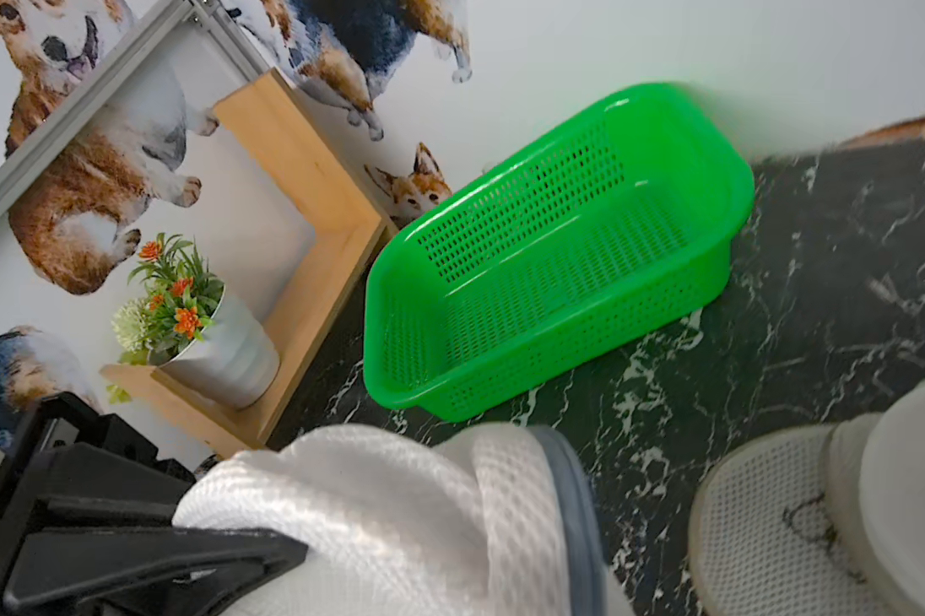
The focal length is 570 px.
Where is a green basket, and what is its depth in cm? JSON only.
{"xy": [573, 252], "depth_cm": 64.9}
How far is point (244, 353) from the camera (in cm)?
68.2
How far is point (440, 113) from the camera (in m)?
0.757
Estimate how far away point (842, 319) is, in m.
0.437
